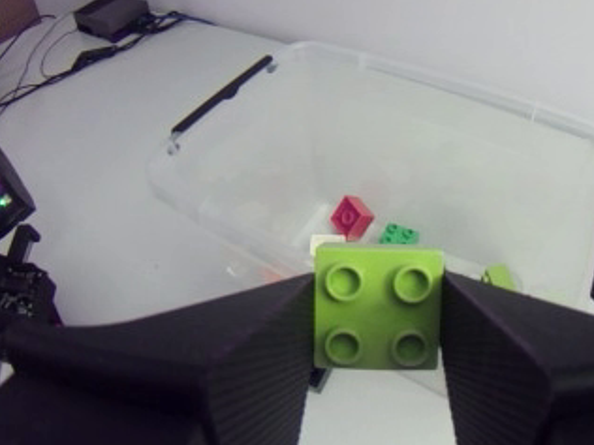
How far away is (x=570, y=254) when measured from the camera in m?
0.233

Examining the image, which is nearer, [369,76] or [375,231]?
[369,76]

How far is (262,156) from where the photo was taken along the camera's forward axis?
1.184ft

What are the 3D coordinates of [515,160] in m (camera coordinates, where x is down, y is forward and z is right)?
(-0.044, 0.283, 0.160)

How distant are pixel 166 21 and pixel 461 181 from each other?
79.2 centimetres

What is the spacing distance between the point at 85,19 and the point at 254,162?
848 mm

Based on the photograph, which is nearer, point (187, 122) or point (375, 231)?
point (187, 122)

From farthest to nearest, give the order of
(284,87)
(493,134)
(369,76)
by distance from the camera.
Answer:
1. (284,87)
2. (369,76)
3. (493,134)

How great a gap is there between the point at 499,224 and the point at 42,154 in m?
0.673

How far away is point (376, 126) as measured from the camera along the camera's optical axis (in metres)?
0.347

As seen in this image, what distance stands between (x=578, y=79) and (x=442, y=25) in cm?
19.5

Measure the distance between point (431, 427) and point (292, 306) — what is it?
283mm

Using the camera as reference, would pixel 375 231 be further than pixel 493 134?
Yes

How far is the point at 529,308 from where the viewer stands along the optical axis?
2.50 inches

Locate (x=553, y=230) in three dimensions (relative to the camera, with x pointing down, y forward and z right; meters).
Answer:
(0.010, 0.293, 0.199)

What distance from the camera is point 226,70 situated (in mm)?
680

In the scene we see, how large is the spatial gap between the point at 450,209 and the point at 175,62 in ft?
1.934

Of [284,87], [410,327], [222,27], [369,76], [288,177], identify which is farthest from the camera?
[222,27]

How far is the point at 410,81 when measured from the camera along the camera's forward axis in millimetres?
301

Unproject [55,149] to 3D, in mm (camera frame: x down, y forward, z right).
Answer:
(-104, 622, -406)

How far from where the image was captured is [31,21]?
5.310ft

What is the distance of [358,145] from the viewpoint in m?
0.372

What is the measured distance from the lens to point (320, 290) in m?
0.101
